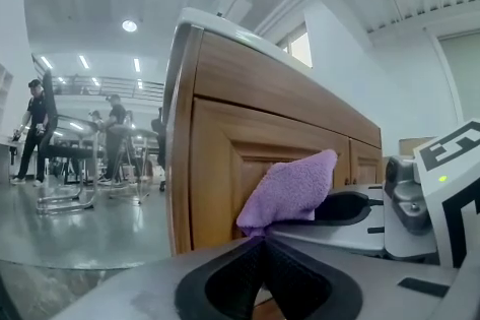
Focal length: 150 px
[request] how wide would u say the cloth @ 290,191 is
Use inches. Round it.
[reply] I'd put it at 2 inches.
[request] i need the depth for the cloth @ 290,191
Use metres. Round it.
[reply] Maybe 0.12 metres.
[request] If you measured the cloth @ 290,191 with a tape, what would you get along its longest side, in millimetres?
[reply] Roughly 77 millimetres at its longest.
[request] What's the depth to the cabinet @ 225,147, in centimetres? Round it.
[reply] Close to 13 centimetres.
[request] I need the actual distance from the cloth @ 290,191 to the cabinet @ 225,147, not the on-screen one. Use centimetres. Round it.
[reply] Around 7 centimetres, point to point.
